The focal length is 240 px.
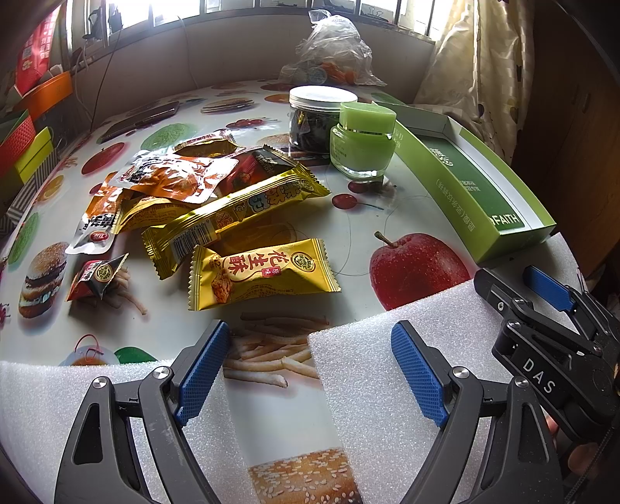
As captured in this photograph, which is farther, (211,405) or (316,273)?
(316,273)

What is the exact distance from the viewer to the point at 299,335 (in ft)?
0.40

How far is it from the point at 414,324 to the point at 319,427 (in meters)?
0.08

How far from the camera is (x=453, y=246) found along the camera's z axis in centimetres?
16.8

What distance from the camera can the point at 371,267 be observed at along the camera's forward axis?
151 millimetres

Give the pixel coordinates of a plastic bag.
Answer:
(334, 52)

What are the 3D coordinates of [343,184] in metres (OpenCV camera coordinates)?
(0.031, -0.066, 0.199)

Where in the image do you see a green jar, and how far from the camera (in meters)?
[362, 141], 0.174 meters

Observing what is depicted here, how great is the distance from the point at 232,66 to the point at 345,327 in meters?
0.66

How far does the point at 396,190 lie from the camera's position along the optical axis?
20.2cm

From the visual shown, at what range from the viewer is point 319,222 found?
17.0 centimetres

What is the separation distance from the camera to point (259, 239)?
158 millimetres

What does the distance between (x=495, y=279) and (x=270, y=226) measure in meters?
0.16

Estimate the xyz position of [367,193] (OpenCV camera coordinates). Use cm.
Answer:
(5.1, -5.7, 19.5)

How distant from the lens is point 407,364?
9.2 centimetres

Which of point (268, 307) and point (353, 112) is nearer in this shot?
point (268, 307)

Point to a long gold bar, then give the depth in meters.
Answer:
(232, 216), 0.143 meters

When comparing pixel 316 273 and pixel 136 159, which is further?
pixel 136 159

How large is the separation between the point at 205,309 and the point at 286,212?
9.0 cm

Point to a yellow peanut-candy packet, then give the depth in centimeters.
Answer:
(263,273), 12.1 centimeters

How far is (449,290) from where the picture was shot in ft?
0.46

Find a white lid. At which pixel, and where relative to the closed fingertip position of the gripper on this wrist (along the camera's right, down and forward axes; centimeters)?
[323, 96], offset (1.5, -19.3, 6.0)
